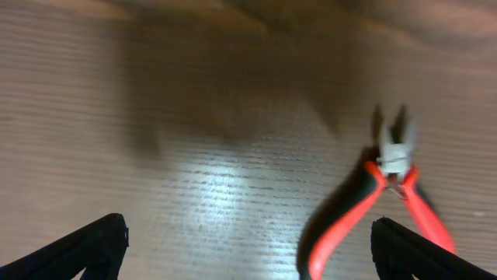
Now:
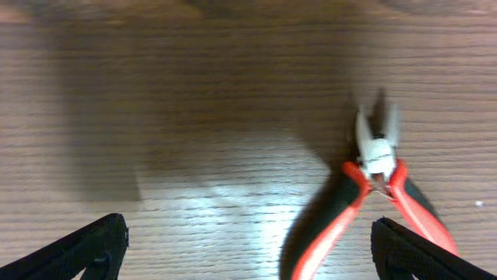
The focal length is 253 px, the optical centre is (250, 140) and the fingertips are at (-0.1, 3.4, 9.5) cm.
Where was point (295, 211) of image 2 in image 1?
[318, 199]
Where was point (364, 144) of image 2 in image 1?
[385, 147]
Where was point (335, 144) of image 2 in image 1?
[360, 145]
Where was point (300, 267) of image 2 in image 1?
[317, 251]
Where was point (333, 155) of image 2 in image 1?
[357, 154]
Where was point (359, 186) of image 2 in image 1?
[376, 183]
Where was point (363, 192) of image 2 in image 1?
[379, 189]
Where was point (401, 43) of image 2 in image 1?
[423, 70]
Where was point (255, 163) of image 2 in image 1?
[290, 153]
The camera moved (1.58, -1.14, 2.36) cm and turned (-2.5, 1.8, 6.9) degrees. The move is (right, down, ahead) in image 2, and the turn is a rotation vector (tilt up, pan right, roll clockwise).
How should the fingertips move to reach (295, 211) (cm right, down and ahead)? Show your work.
In image 1: (318, 199)
Lens distortion: small
With the camera's turn undone = (318, 199) rotated by (2.5, -1.8, -6.9) degrees = (315, 179)
Parallax in y = 179 - 211 = -32 px
Pixels from centre = 179 - 140 = 39 px
Depth = (focal length × move down - pixels from centre × move ahead) / parallax = (253 × (-1.14) - 39 × 2.36) / (-32) = (-288.42 - 92.04) / (-32) = -380.46 / (-32) = 11.9 cm
Right of the camera = (x - centre x) × depth / focal length = (295 - 250) × 11.9 / 253 = 2.1 cm
Down from the camera = (y - centre y) × depth / focal length = (211 - 140) × 11.9 / 253 = 3.3 cm
From the fingertips = (right, down, depth) - fingertips = (2.1, 3.3, 11.9) - (-0.1, 3.4, 9.5) = (2.2, -0.1, 2.4) cm
Between the fingers? no
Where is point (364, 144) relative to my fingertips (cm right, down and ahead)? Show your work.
In image 1: (385, 147)
Lens distortion: small
With the camera's turn undone = (385, 147) rotated by (2.5, -1.8, -6.9) degrees = (374, 120)
Parallax in y = 120 - 144 = -24 px
Pixels from centre = 120 - 140 = -20 px
Depth = (focal length × move down - pixels from centre × move ahead) / parallax = (253 × (-1.14) - (-20) × 2.36) / (-24) = (-288.42 - (-47.2)) / (-24) = -241.22 / (-24) = 10.1 cm
Right of the camera = (x - centre x) × depth / focal length = (364 - 250) × 10.1 / 253 = 4.6 cm
Down from the camera = (y - centre y) × depth / focal length = (144 - 140) × 10.1 / 253 = 0.2 cm
From the fingertips = (right, down, depth) - fingertips = (4.6, 0.2, 10.1) - (-0.1, 3.4, 9.5) = (4.7, -3.2, 0.6) cm
Between the fingers? no
